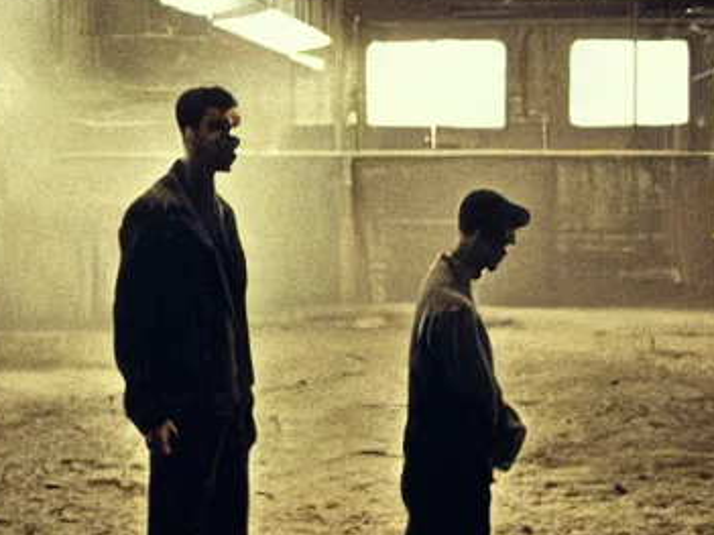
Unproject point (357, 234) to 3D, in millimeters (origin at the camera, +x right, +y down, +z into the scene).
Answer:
(-6, -576, 23858)

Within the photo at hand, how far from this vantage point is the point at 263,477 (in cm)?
918

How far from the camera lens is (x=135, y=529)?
7.60 m

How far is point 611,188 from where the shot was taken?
2435 centimetres

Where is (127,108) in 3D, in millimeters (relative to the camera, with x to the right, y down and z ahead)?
(-3594, -2471, 20723)

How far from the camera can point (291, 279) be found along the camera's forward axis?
76.5ft

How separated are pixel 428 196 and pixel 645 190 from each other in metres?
3.92

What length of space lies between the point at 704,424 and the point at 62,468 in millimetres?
5085

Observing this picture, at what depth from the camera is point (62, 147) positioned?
68.9 feet

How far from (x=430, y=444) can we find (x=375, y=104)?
21.2 m

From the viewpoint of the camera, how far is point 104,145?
2125 cm

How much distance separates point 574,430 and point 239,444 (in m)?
6.45

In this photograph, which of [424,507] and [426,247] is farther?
[426,247]

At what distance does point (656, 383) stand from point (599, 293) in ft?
38.5

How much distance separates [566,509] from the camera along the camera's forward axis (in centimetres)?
814

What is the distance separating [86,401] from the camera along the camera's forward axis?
12.4 meters

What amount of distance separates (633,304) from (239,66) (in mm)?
8225

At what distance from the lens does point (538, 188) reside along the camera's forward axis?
24413 mm

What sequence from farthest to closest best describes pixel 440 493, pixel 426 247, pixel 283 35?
pixel 426 247, pixel 283 35, pixel 440 493

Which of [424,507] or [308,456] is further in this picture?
[308,456]

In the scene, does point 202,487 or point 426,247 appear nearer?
point 202,487

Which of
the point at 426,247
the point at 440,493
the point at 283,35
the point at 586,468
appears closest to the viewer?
the point at 440,493

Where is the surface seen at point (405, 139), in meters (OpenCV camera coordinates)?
(0.90, -2.39, 25.06)
